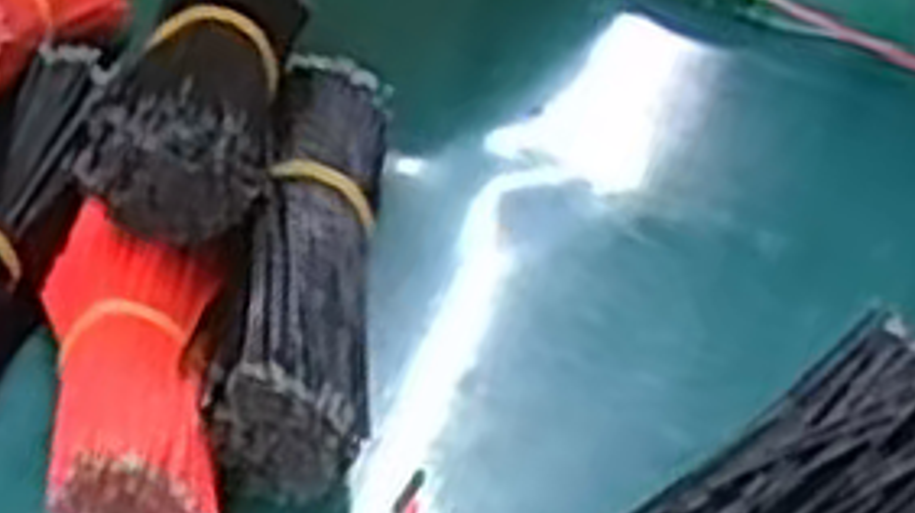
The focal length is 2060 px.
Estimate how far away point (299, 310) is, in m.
0.41
